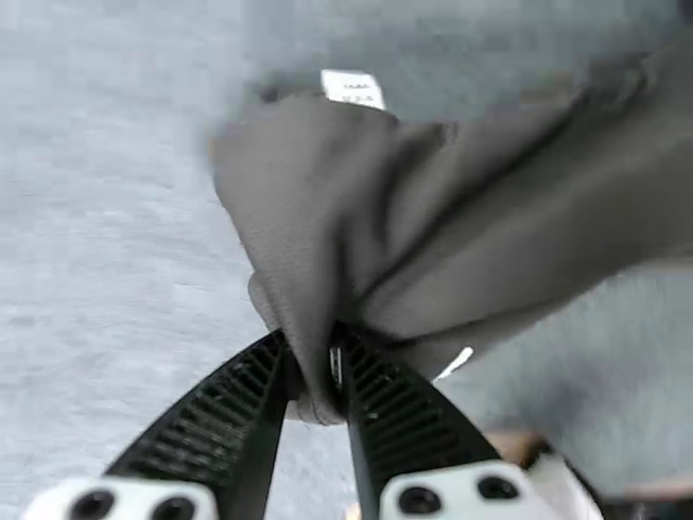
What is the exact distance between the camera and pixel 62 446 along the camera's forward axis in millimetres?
269

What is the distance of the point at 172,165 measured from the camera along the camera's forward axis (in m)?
0.209

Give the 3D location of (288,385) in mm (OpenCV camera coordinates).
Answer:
(-11, 32, 122)

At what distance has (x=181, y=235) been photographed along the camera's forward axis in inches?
8.70

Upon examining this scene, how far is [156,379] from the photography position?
0.822ft

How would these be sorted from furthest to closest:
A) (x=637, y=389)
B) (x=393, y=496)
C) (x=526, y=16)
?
(x=637, y=389), (x=526, y=16), (x=393, y=496)

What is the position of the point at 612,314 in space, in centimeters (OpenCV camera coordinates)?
(12.8, 2.7, 22.7)

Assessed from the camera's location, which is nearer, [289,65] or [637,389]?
[289,65]

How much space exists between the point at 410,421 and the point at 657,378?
0.210 meters

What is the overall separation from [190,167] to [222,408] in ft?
0.450

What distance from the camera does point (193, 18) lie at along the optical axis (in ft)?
0.617

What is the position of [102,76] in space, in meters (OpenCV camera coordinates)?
(-0.092, -0.071, 0.196)

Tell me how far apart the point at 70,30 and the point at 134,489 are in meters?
0.184

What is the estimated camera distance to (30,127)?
0.204 meters

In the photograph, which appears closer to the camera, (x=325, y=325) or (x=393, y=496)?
(x=393, y=496)

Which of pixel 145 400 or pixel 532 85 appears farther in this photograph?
pixel 145 400

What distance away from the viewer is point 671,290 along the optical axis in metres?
0.215

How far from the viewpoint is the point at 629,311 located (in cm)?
22.4

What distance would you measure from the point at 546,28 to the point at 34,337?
0.265 metres

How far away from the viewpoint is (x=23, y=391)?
0.255 metres

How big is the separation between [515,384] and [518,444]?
3.4 centimetres

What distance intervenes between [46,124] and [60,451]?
0.584ft

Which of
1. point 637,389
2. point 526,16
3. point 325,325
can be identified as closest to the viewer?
point 325,325
